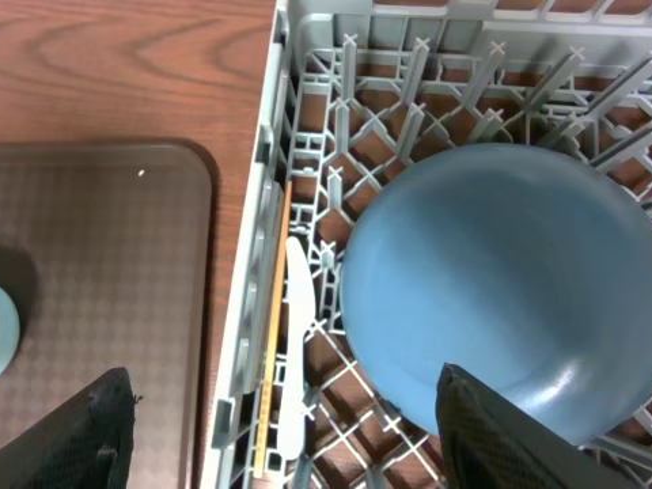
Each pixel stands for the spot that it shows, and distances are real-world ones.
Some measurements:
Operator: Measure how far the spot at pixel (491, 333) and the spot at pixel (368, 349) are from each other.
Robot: About 77 mm apart.
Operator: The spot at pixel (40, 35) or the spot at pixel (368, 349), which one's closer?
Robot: I'd say the spot at pixel (368, 349).
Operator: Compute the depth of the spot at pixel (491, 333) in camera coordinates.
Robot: It's 248 mm away.
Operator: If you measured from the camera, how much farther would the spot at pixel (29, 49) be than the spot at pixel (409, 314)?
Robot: By about 168 mm.
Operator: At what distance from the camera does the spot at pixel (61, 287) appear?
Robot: 385 mm from the camera.
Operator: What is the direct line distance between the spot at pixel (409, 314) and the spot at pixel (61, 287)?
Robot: I'd say 314 mm.
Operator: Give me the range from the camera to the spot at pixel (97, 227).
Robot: I'd say 395 mm.
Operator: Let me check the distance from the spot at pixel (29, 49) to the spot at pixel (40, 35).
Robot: It's about 19 mm.
